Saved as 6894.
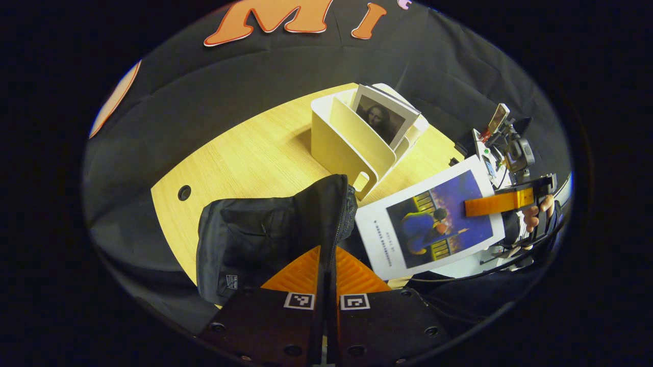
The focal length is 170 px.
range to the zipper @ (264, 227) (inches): 12.2
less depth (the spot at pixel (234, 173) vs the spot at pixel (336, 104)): spot at pixel (336, 104)
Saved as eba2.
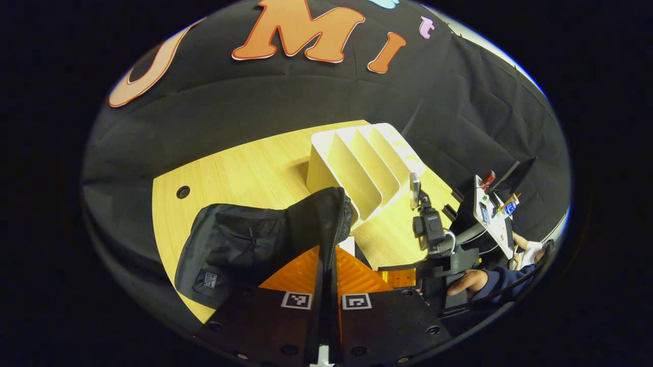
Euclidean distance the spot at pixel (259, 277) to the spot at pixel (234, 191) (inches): 12.1
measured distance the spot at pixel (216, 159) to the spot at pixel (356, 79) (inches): 26.6
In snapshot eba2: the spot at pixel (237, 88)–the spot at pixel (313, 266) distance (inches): 20.9
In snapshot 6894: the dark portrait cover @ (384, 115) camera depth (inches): 13.2
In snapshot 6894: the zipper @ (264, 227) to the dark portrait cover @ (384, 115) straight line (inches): 15.4
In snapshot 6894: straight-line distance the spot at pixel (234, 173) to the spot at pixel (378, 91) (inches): 18.3
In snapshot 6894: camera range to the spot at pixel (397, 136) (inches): 13.6
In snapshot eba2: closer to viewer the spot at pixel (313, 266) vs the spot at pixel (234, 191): spot at pixel (313, 266)
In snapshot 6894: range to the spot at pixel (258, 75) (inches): 14.1
